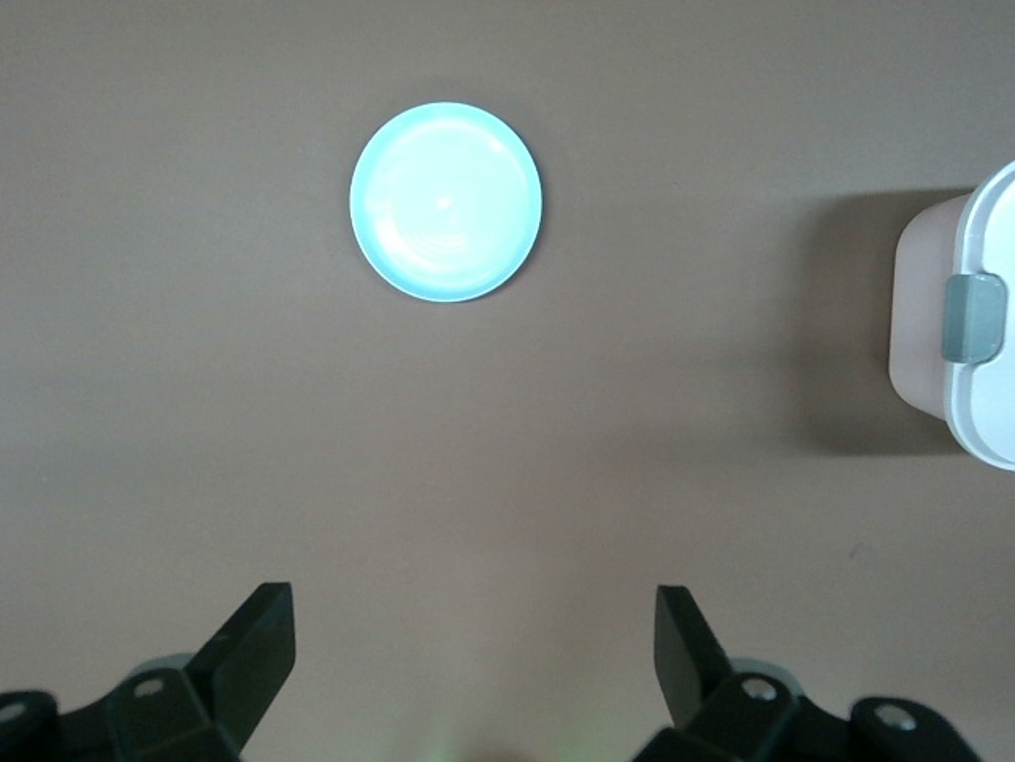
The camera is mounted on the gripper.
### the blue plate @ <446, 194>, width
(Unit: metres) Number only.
0.185

